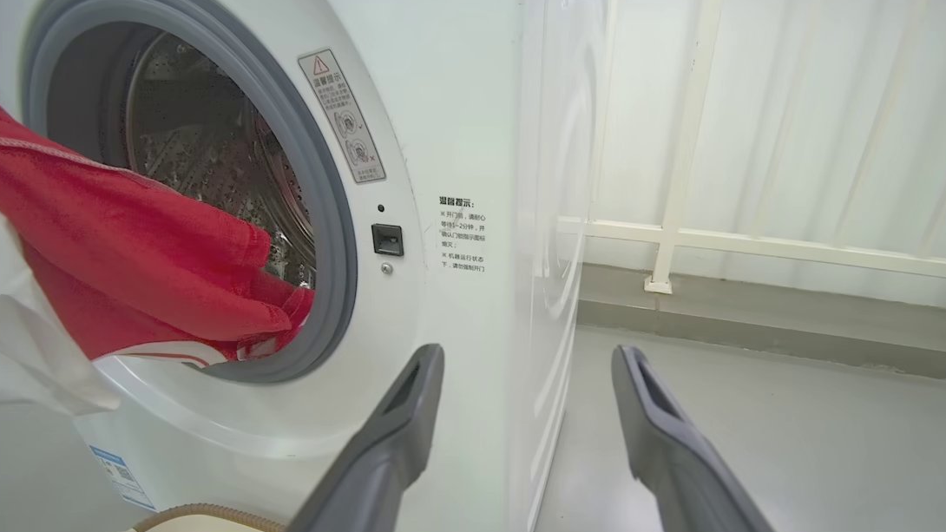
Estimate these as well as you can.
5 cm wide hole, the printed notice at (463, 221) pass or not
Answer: Yep
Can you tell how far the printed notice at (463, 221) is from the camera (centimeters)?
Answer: 26.5
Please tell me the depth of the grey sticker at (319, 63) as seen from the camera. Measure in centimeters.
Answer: 26.3
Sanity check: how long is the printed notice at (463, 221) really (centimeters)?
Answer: 4.7
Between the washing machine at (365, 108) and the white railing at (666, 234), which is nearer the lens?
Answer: washing machine
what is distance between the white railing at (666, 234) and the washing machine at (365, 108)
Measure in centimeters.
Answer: 105.0
